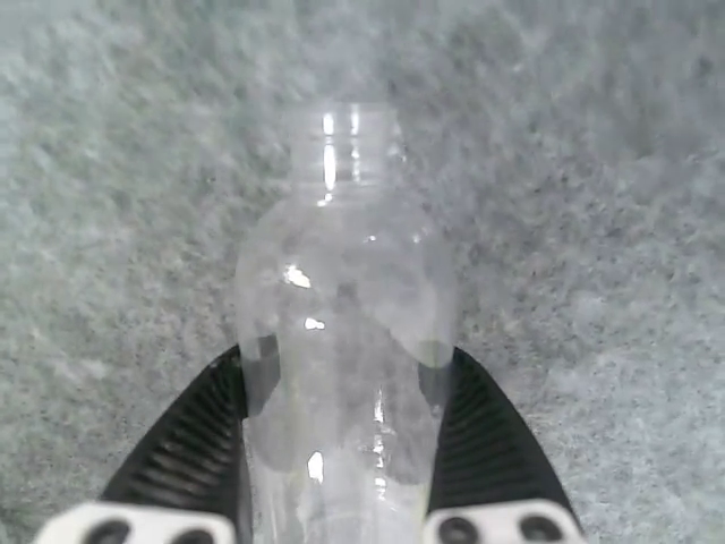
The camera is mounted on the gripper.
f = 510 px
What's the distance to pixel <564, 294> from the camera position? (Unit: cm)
I'd say 13.6 centimeters.
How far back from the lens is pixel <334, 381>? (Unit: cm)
I'd say 13.2 centimeters.
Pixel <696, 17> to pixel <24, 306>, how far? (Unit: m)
Close to 0.176 meters.
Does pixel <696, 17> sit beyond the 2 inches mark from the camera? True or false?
True.
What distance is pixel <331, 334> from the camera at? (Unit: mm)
It's roughly 128 millimeters from the lens.
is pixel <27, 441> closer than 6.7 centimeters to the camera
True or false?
False.
